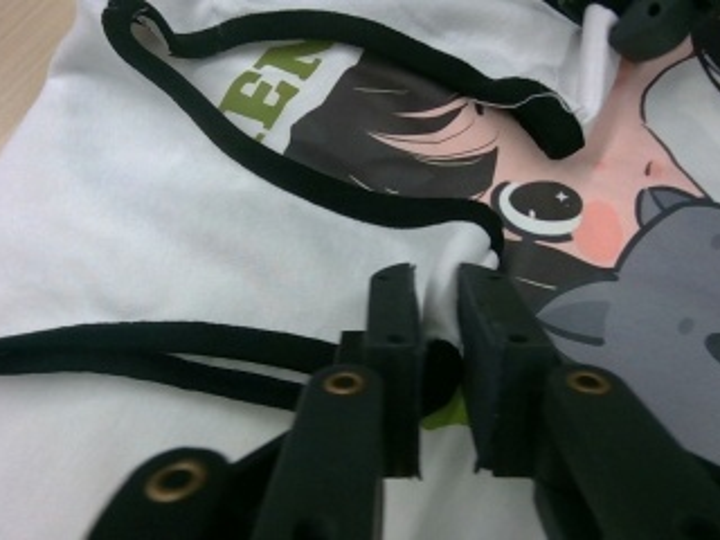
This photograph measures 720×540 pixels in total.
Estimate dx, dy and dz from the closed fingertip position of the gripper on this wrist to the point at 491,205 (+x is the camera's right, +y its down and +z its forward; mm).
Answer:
(18, -25, 18)

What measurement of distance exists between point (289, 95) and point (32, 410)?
0.117 meters

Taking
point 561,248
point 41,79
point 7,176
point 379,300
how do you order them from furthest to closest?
point 41,79 → point 7,176 → point 561,248 → point 379,300

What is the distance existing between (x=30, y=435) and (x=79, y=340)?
25 mm

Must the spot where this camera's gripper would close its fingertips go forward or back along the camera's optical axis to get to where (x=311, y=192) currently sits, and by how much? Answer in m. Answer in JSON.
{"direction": "forward", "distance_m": 0.029}

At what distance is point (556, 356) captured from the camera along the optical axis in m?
0.070

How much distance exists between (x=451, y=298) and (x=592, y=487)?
5.1 centimetres

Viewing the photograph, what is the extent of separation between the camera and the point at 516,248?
4.86 inches

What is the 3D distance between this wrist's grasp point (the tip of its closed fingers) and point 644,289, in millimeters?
51

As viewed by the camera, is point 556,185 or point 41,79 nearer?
point 556,185

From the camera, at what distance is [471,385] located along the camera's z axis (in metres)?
0.086

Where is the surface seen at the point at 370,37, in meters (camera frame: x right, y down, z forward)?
(0.004, -0.077, 0.161)

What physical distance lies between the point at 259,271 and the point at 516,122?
8.5cm

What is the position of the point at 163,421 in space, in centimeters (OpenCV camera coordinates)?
(-4.8, 3.7, 12.2)

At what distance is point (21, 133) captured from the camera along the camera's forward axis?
169 mm

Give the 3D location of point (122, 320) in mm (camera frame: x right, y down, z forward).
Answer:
(-63, 14, 136)

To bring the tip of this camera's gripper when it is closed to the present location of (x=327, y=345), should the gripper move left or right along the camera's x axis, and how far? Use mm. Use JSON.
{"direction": "left", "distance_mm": 25}

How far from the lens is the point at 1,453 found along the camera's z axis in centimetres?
12.7

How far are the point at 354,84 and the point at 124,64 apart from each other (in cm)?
8.1

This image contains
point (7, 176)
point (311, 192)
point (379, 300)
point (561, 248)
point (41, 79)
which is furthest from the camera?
point (41, 79)

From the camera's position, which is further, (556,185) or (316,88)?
(316,88)

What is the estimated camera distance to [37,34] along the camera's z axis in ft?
0.717

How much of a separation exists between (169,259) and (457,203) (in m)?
0.081

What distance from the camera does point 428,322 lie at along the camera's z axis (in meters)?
0.097

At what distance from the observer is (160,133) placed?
163 mm

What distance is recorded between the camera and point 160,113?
168mm
